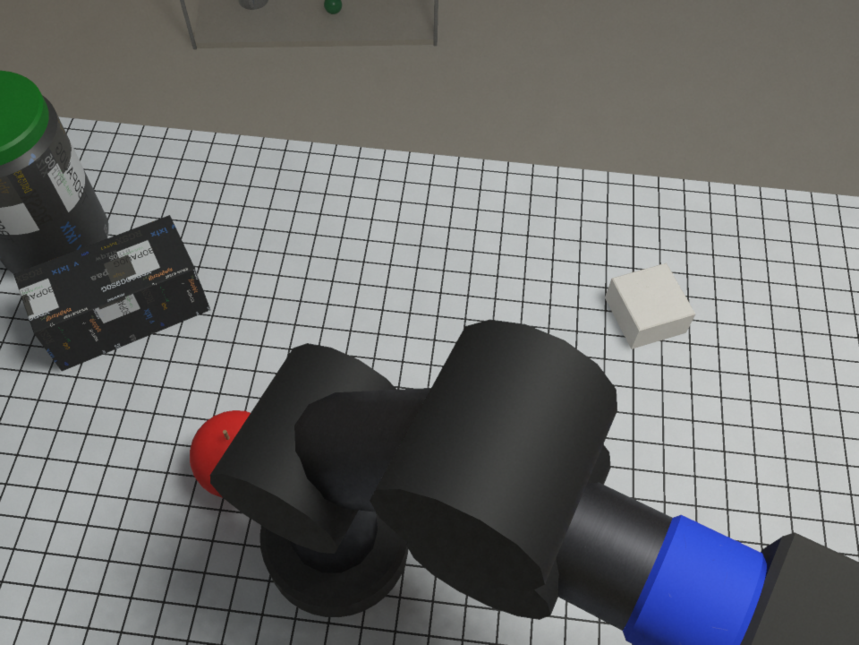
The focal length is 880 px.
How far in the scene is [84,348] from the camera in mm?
657

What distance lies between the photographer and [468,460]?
0.315 meters

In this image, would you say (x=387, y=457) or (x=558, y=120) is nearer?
(x=387, y=457)

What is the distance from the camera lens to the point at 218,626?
1.881 feet

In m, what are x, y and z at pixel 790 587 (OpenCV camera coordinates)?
(0.152, 0.111, 0.372)

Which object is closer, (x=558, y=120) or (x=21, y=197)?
(x=21, y=197)

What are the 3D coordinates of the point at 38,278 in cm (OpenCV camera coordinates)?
(-28.3, -3.2, 64.0)

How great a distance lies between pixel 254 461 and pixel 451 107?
64.59 inches

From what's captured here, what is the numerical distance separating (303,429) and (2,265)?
425 millimetres

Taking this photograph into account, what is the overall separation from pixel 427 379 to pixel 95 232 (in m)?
0.289

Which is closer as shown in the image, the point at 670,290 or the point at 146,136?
the point at 670,290

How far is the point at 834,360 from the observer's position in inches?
26.82

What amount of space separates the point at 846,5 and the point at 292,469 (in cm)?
220.8

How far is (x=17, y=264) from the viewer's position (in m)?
0.685

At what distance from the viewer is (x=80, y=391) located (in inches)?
25.93

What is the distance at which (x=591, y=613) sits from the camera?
40.3 centimetres

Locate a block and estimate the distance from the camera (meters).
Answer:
(649, 305), 0.669 meters

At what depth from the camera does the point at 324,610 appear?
558 mm
